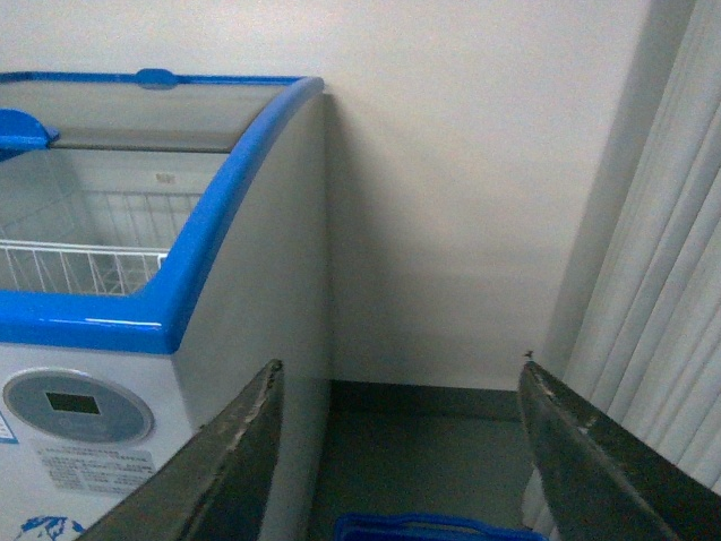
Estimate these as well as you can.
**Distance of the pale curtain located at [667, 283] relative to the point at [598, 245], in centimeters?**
~22.3cm

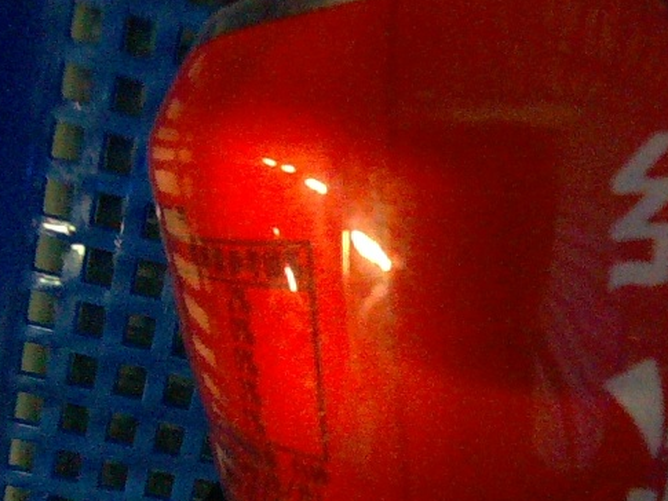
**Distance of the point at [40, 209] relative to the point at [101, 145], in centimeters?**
~2.2cm

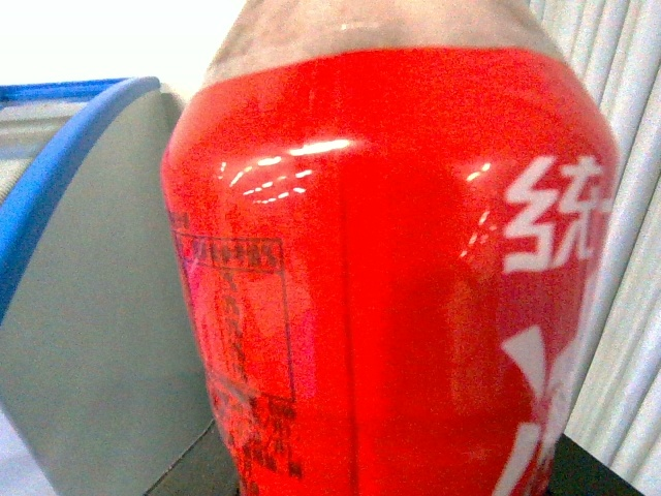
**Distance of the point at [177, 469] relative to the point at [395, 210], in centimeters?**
~6.1cm

